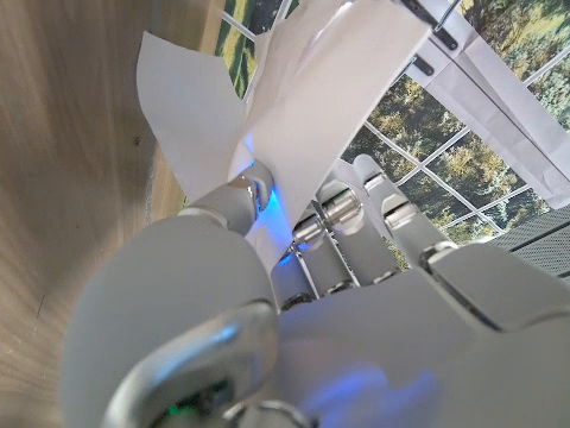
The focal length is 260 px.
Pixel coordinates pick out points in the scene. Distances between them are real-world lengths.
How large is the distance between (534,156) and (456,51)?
26.9 centimetres

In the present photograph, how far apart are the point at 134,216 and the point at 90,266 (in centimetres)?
10.5

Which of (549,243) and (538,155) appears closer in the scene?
(538,155)

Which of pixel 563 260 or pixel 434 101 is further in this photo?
pixel 563 260

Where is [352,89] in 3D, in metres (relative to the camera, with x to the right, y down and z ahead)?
(0.027, -0.045, 0.102)

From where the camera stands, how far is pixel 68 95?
6.64 inches

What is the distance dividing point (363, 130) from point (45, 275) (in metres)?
0.535

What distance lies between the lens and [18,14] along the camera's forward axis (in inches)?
4.82

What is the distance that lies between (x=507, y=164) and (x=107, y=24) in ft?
2.205

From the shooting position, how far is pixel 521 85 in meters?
0.422

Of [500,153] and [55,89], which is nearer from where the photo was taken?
[55,89]

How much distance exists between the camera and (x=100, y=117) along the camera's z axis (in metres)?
0.211

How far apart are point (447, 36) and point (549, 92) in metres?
0.204

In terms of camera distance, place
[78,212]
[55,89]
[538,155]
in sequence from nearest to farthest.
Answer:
[55,89], [78,212], [538,155]

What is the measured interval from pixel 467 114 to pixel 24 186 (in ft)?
2.001

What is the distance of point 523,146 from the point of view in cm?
48.6

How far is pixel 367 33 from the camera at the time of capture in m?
0.101

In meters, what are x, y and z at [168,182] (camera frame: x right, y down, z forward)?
(-0.218, -0.054, 0.521)

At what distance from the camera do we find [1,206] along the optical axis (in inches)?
5.85

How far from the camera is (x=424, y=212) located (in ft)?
2.231

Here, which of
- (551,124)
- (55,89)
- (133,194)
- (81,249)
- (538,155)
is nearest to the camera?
(55,89)

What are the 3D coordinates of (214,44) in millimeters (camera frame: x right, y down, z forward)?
(-123, -276, 489)

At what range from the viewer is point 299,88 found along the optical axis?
0.122 m
